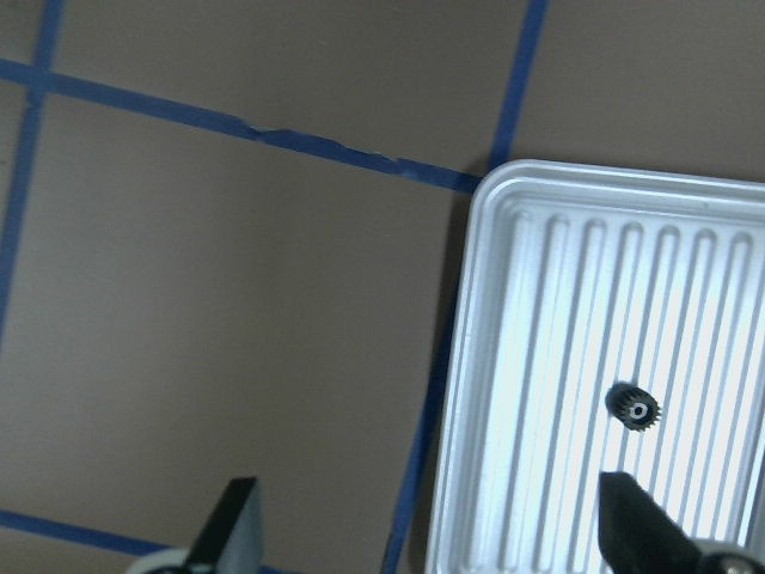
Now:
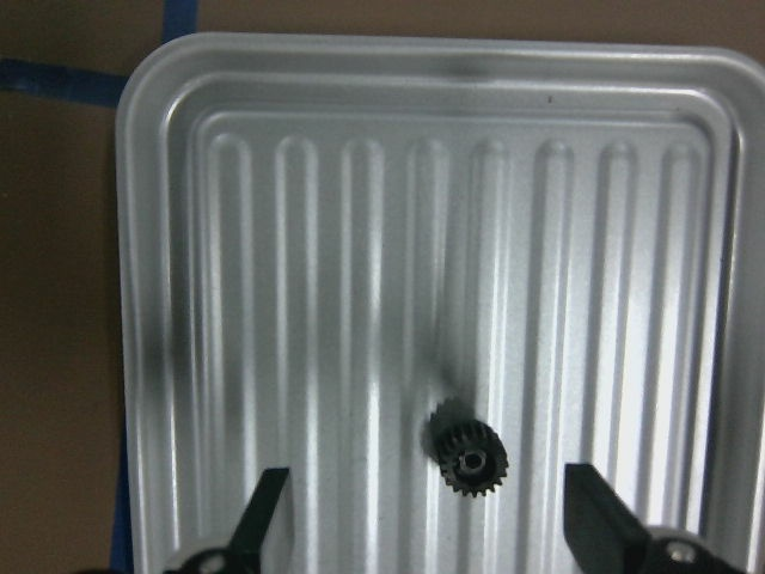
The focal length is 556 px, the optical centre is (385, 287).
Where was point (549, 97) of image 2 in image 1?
[705, 204]
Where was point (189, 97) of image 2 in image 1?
[505, 189]
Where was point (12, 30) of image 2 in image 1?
[406, 141]
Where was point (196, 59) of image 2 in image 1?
[516, 170]
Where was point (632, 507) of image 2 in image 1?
[724, 447]
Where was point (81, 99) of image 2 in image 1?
[440, 184]
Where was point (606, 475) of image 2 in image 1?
[711, 426]
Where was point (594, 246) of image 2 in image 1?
[721, 292]
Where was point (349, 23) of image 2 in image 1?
[598, 153]
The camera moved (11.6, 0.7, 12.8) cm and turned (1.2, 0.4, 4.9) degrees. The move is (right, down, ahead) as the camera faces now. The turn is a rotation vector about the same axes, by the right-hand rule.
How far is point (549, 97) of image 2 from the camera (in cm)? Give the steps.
Same point in image 1: (705, 204)
Lens distortion: small
Corrected for the turn = (705, 204) rotated by (-1.2, -0.4, -4.9) degrees = (691, 190)
Parallax in x = 691 - 549 = 142 px
Pixels from centre = 691 - 385 = 306 px
Depth = (focal length * move right - pixels from centre * move ahead) / parallax = (556 * 11.6 - 306 * 12.8) / 142 = (6449.6 - 3916.8) / 142 = 2532.8 / 142 = 17.8 cm
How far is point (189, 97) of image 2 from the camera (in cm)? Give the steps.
Same point in image 1: (505, 189)
Lens distortion: small
Corrected for the turn = (505, 189) rotated by (-1.2, -0.4, -4.9) degrees = (492, 191)
Parallax in x = 492 - 189 = 303 px
Pixels from centre = 492 - 385 = 107 px
Depth = (focal length * move right - pixels from centre * move ahead) / parallax = (556 * 11.6 - 107 * 12.8) / 303 = (6449.6 - 1369.6) / 303 = 5080 / 303 = 16.8 cm
